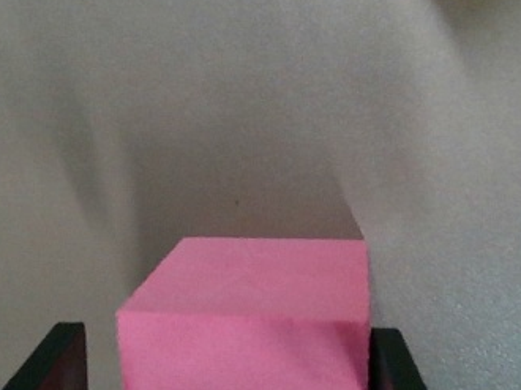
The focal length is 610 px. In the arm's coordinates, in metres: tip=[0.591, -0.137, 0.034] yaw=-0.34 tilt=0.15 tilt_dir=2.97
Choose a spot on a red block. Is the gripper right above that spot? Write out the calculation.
Red block: pixel (247, 386)
Going straight down, the gripper lands at: (227, 369)
Gap right in the image ~ 0.010 m
Gap up in the image ~ 0.009 m (measured in the arm's xy plane; from this camera angle, the point appears below the landing spot)
Image right, in the arm's axes = (cos(yaw), sin(yaw)) = (cos(-0.34), sin(-0.34)) = (0.943, -0.333)
Image up, in the arm's axes = (-sin(yaw), cos(yaw)) = (0.333, 0.943)
Move = gap right * image right + gap up * image up = 0.010 * (0.943, -0.333) + 0.009 * (0.333, 0.943) = (0.012, 0.005) m
Target = tip + move = (0.591, -0.137) + (0.012, 0.005) = (0.603, -0.132) m
Length of the move = sqrt(0.012**2 + 0.005**2) = 0.013 m
Lined up (within 0.02 m)? 0.013 < 0.02, so yes
